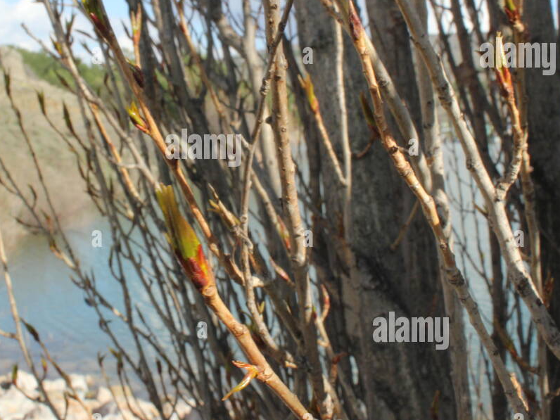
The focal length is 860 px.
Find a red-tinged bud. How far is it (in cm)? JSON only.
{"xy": [183, 240], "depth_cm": 19.3}
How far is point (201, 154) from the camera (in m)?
0.27
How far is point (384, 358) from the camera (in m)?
0.28
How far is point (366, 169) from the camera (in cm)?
28.3
